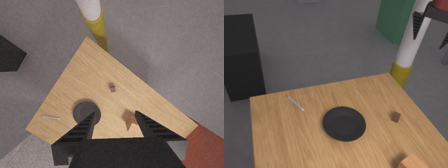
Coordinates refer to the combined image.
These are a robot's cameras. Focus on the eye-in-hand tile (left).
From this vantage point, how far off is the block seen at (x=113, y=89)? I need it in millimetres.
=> 414
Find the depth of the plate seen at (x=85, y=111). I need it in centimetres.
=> 45.5
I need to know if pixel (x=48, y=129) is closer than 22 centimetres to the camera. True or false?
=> false
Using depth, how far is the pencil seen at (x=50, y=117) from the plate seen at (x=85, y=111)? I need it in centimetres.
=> 18.3
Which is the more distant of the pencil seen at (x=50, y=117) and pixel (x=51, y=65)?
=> pixel (x=51, y=65)
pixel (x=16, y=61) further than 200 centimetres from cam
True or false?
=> false
